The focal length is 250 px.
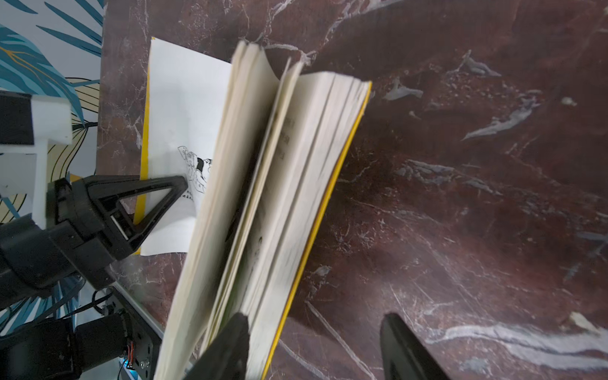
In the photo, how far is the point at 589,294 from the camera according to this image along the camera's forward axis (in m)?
0.118

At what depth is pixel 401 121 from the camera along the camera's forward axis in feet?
0.553

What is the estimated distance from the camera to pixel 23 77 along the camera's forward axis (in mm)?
510

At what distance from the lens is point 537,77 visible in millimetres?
126

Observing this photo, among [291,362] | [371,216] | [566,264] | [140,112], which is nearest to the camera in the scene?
[566,264]

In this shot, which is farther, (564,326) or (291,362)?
(291,362)

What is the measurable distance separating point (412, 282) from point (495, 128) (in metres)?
0.101

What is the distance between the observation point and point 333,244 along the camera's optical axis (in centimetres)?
20.2

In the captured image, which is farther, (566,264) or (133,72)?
(133,72)

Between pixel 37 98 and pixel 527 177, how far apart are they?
31.7 centimetres

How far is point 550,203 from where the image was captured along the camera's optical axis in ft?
0.410

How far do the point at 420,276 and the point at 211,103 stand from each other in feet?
0.733

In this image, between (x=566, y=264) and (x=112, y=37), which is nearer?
(x=566, y=264)

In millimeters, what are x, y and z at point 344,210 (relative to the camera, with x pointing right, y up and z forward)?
(32, -15, 195)

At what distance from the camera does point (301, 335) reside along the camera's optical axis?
224mm

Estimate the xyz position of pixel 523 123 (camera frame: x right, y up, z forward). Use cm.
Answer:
(11.9, 3.4, 13.0)

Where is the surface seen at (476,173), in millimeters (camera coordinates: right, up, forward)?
(102, 9, 144)

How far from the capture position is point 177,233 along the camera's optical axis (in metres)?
0.294

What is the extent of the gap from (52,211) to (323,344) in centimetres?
23.6

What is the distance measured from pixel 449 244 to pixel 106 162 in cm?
62.7

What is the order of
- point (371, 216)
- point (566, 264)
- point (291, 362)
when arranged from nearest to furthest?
point (566, 264) < point (371, 216) < point (291, 362)

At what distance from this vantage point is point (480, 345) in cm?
14.5

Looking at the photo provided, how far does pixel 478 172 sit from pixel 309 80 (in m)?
0.113
